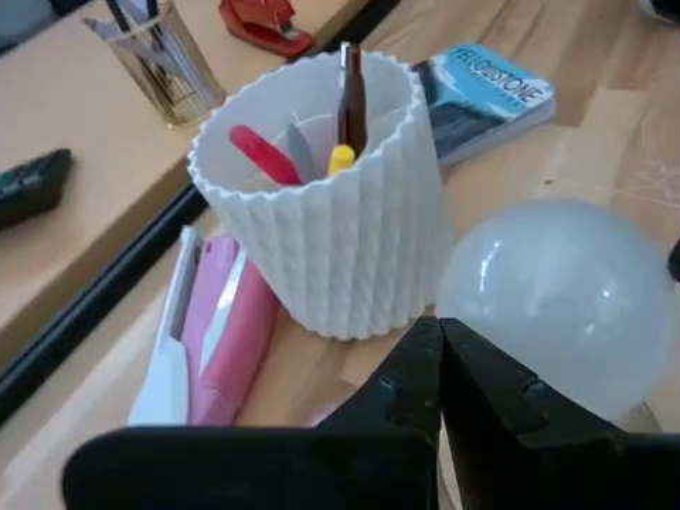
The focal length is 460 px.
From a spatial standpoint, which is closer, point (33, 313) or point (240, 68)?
point (33, 313)

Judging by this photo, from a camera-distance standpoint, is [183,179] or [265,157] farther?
[183,179]

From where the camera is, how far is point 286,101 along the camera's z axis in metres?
0.265

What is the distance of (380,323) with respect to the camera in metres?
0.254

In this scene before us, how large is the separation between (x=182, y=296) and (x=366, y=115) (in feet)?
0.536

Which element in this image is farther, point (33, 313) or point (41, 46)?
point (41, 46)

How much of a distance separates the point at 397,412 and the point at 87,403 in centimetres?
31.1

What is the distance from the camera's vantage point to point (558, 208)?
0.116 metres

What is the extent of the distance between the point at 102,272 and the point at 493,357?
36.3 centimetres

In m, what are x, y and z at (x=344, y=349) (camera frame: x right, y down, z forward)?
(0.003, 0.056, 0.272)

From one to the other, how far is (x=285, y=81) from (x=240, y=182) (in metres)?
0.067

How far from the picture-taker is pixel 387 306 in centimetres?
24.5

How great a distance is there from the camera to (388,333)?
268 mm

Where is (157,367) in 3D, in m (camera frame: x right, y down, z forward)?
(-0.100, 0.062, 0.263)

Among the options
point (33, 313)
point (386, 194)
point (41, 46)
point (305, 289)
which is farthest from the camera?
point (41, 46)

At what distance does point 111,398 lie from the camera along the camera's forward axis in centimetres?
30.6

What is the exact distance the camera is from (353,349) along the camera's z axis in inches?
10.64

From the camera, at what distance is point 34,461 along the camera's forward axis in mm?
293

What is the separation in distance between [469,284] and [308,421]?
0.166 metres

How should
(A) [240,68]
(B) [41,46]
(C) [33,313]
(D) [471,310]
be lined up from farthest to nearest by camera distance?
(B) [41,46] → (A) [240,68] → (C) [33,313] → (D) [471,310]

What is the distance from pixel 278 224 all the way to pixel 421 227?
0.231ft

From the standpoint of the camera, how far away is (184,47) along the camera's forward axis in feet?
1.631

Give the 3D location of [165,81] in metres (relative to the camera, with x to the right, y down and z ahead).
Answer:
(-0.186, -0.186, 0.510)
